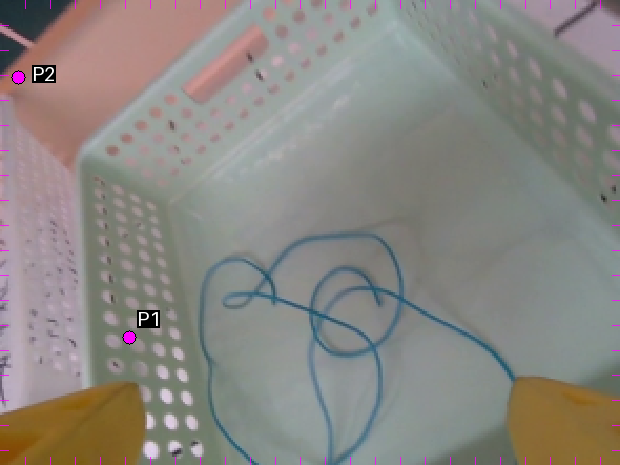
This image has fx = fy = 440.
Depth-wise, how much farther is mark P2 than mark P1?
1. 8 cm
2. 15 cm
2. 15 cm
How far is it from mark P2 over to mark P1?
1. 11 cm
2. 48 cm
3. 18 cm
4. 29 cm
4. 29 cm
